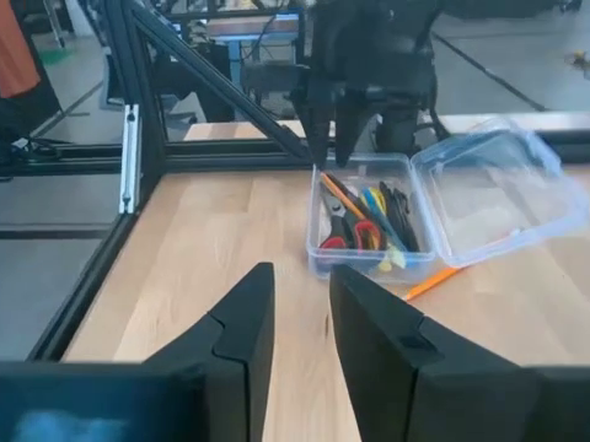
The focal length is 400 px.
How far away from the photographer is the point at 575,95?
3076 mm

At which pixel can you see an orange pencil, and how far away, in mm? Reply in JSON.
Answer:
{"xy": [432, 283], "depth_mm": 399}

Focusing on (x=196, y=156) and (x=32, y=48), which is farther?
(x=32, y=48)

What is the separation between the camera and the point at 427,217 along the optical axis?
1.500 feet

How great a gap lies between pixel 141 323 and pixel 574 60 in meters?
4.49

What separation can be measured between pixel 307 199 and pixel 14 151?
1.529 feet

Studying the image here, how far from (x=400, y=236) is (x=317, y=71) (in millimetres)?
205

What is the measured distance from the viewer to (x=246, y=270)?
422mm

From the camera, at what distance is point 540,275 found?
410 mm

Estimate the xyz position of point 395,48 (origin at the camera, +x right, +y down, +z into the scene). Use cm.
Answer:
(8.5, -14.7, 34.6)

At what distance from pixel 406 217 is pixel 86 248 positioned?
379mm

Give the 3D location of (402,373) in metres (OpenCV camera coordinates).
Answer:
(0.018, 0.025, 0.067)

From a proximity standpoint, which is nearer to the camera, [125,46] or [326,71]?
[326,71]

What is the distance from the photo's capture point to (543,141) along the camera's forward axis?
2.028 ft

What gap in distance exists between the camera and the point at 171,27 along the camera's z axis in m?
0.49

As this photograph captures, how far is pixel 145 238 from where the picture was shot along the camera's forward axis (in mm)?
469

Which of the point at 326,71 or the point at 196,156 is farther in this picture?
the point at 196,156

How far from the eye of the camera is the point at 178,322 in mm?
364
